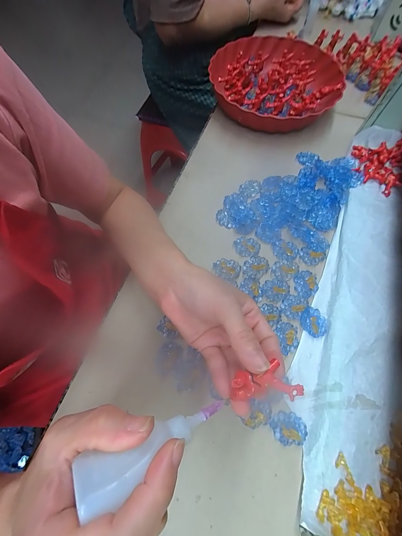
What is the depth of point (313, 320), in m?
0.290
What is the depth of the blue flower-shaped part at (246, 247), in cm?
33.8
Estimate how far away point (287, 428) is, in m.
0.245
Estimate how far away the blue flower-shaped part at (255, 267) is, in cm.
32.5
